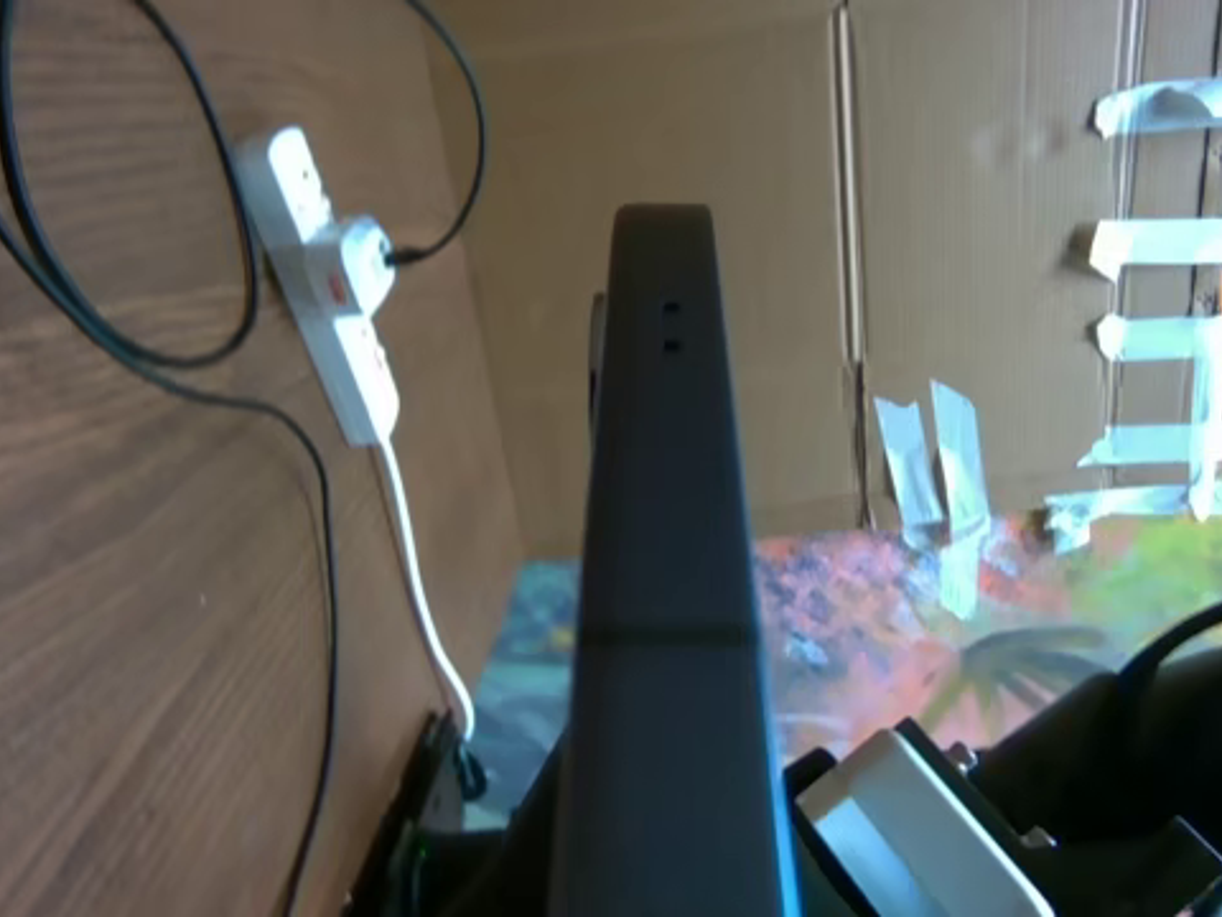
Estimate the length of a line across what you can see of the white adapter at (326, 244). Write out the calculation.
Real size ~ 19.9 cm
Edges: (278, 133), (397, 409)
Size in the image = sqrt((397 - 278)**2 + (409 - 133)**2) = 301 px
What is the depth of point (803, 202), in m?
0.94
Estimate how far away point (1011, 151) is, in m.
0.92
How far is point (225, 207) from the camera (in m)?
0.45
